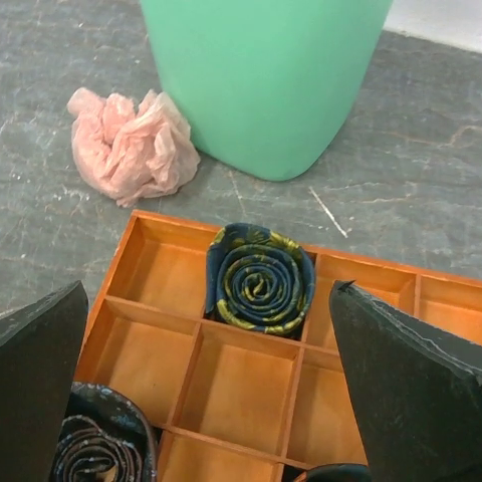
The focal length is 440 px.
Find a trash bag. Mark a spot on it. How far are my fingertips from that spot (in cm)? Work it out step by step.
Where the fingertips would meet: pixel (207, 291), depth ≈ 15.0 cm
Trash bag: pixel (135, 155), depth ≈ 40.6 cm
Ahead = object depth - fingertip depth = 40.6 - 15.0 = 25.6 cm
Right of the fingertips ≈ -7.0 cm
Down from the fingertips ≈ -9.8 cm
Distance = sqrt(ahead^2 + right^2 + down^2) = sqrt(25.6^2 + (-7.0)^2 + (-9.8)^2) = 28.3 cm
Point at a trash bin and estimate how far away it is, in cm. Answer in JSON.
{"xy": [262, 60], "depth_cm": 32.2}
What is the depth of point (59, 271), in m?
0.431
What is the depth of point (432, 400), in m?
0.081
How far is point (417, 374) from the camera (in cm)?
8.7
